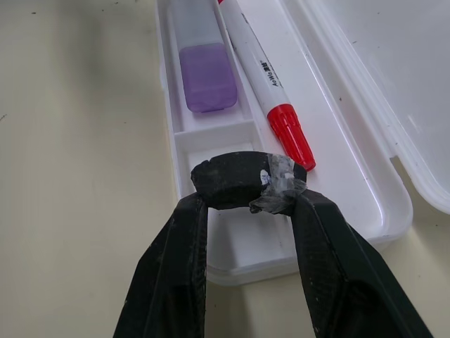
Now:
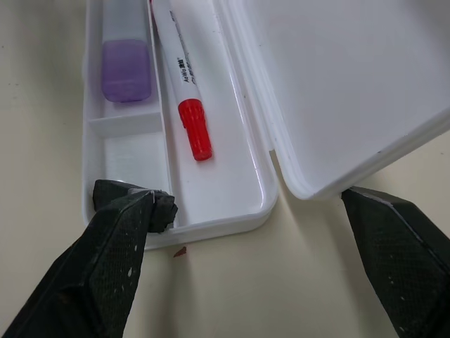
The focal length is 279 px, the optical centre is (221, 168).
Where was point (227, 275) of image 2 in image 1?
hidden
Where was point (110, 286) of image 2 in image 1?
on the gripper
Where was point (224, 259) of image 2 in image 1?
hidden
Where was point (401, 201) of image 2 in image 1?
on the gripper
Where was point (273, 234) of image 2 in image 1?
hidden
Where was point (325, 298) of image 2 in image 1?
out of view
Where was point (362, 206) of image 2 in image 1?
on the gripper
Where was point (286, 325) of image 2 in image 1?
out of view
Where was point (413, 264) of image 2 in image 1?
on the gripper
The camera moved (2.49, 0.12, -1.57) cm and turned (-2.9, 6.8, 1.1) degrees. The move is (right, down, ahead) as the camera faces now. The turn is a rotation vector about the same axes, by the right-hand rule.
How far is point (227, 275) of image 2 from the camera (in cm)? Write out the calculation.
In image 1: hidden, so can't triangulate
Depth by eye ≈ 12.5 cm
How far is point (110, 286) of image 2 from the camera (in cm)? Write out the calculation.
In image 1: it moves with the camera, so can't triangulate
Depth by eye ≈ 6.5 cm
